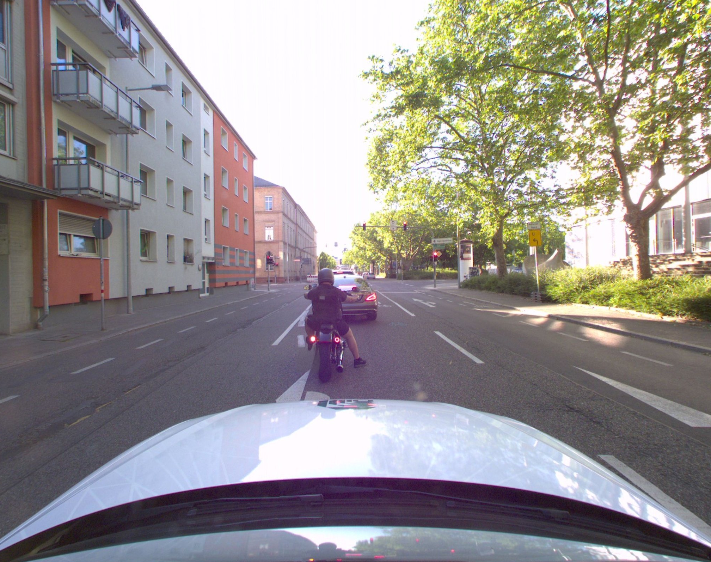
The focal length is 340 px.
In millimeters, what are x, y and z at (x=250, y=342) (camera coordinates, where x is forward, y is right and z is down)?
(7643, -2392, 1359)

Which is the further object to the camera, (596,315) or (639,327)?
(596,315)

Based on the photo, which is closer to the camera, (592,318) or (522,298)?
(592,318)

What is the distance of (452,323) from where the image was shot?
1011 cm

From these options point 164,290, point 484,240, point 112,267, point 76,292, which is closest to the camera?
point 76,292

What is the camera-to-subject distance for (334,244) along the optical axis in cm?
5179

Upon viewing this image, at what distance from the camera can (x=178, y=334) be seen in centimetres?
889

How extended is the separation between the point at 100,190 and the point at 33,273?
2931 mm

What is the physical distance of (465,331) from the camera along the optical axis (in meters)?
8.74

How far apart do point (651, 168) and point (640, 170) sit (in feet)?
1.10

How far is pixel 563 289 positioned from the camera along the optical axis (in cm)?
1394

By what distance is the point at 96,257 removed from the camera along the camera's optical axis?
1144cm

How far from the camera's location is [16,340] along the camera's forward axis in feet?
26.2

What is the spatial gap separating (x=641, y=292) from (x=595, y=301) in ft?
5.66

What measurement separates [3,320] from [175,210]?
30.7 feet

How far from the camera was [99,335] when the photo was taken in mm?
8892

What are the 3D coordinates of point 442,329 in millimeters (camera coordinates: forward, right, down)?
(8954, 2201, 1224)

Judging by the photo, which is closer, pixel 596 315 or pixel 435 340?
pixel 435 340

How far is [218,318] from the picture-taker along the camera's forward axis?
12109mm

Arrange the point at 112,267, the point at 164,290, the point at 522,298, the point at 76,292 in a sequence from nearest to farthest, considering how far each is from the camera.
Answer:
the point at 76,292
the point at 112,267
the point at 164,290
the point at 522,298

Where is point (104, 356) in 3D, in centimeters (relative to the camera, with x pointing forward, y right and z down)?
(671, -507, 149)

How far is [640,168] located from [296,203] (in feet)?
169

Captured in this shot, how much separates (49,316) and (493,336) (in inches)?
481
